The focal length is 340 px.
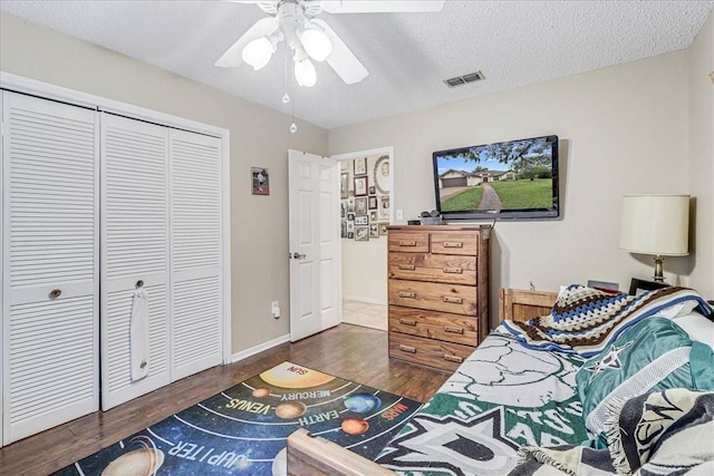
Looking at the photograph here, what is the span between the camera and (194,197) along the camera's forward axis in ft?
9.30

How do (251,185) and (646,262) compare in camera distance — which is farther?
(251,185)

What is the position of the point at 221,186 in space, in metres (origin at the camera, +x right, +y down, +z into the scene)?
(-1.21, -0.46, 3.02)

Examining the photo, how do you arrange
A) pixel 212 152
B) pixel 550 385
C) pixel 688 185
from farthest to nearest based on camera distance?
pixel 212 152 > pixel 688 185 > pixel 550 385

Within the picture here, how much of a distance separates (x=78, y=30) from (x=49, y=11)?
0.62 feet

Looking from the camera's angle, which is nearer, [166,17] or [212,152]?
[166,17]

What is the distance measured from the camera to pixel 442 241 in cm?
286

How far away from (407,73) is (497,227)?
1.55 metres

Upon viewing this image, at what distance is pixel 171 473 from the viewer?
5.53ft

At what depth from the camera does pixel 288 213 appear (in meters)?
3.60

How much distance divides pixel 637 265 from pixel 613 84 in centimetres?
138

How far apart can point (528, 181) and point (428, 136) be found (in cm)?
108

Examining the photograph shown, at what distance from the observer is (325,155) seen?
417 cm

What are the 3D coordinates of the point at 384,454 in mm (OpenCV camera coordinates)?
(84, 663, 1041)

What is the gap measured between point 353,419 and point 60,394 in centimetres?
183

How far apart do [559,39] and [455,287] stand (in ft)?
6.08

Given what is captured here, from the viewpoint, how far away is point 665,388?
40.5 inches

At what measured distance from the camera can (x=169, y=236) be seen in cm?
266

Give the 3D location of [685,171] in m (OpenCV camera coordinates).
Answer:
(2.27, -0.46, 2.35)

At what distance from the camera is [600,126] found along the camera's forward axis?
2627 mm

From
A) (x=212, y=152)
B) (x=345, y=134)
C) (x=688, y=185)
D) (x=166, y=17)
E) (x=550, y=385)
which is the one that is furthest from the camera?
(x=345, y=134)

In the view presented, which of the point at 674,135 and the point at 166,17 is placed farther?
the point at 674,135

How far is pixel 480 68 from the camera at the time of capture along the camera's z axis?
102 inches
